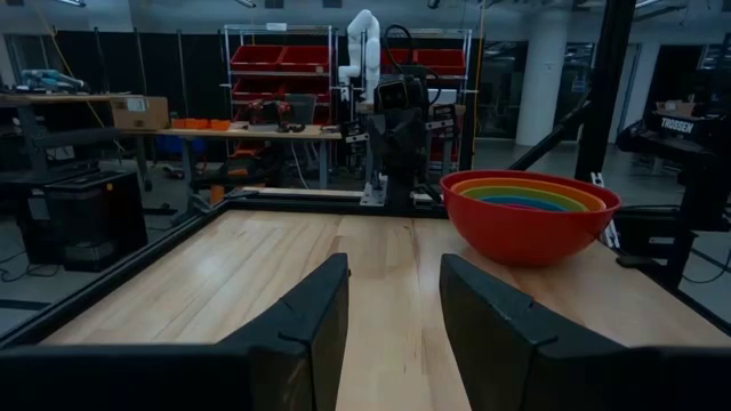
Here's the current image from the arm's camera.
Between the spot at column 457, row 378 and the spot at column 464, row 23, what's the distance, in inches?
208.5 in
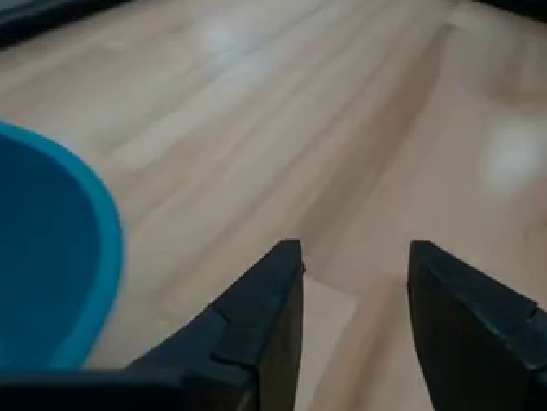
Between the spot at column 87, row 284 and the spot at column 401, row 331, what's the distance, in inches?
5.4 in
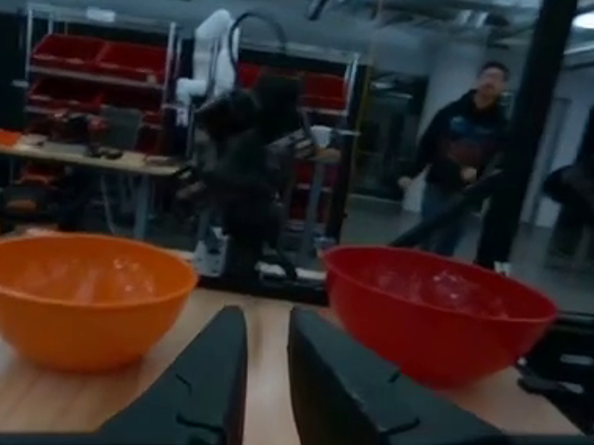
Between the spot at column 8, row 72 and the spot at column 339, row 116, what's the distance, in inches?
107.4 in
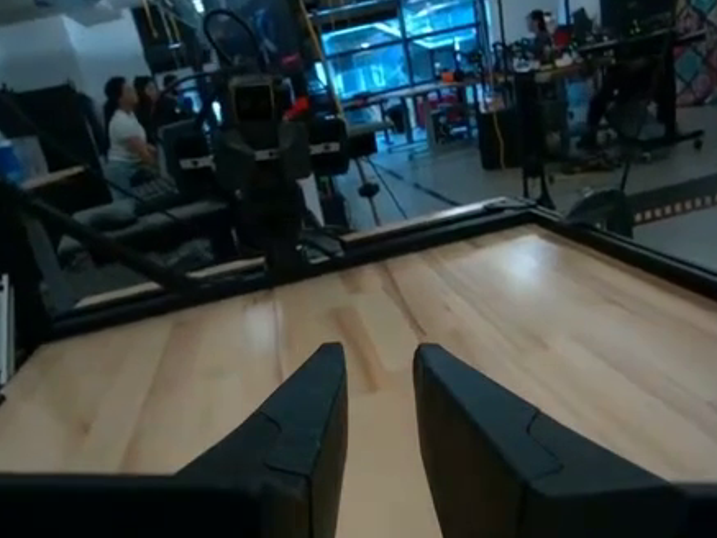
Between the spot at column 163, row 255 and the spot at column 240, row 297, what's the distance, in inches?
16.1 in
